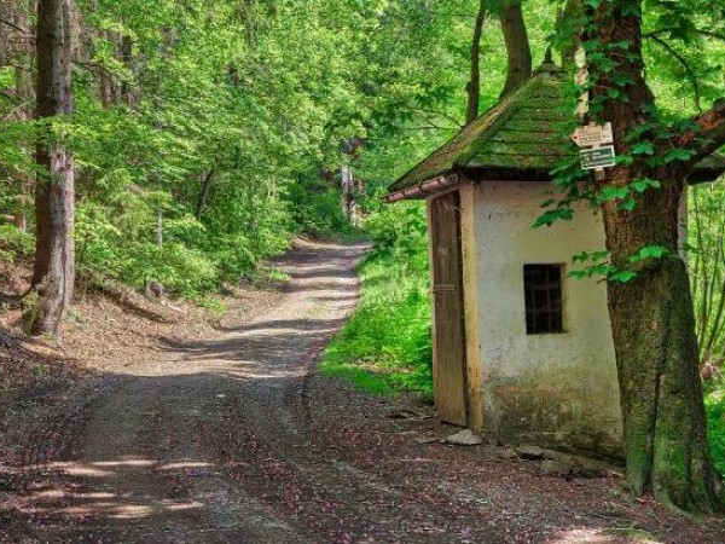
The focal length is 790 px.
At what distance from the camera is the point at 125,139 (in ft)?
52.0

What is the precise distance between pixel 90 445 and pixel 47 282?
713 cm

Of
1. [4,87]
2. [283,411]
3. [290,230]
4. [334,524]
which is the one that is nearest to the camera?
[334,524]

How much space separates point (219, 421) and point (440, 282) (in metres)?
3.58

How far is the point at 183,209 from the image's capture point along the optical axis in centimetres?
2387

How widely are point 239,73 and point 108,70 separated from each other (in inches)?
408

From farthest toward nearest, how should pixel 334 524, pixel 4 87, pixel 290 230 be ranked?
pixel 290 230, pixel 4 87, pixel 334 524

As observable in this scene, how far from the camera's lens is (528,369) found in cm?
971

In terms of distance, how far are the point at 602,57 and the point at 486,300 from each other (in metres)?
3.48

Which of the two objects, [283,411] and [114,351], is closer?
[283,411]

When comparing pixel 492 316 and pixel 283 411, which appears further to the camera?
pixel 283 411

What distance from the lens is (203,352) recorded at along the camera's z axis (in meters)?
18.4

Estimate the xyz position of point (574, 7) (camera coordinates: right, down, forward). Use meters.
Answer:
(2.05, -2.55, 7.59)

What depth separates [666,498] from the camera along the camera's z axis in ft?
23.7

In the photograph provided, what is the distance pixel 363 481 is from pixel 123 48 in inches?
685

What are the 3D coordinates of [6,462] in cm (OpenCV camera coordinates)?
(-361, 193, 822)

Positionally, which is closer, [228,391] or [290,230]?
[228,391]

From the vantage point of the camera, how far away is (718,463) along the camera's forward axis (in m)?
10.3

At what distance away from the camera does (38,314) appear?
15.5 m

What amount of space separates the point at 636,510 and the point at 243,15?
11372 mm

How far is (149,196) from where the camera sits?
18759 mm

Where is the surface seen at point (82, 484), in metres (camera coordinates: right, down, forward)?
(-2.61, 1.98, 7.54)

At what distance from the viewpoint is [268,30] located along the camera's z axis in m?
18.1
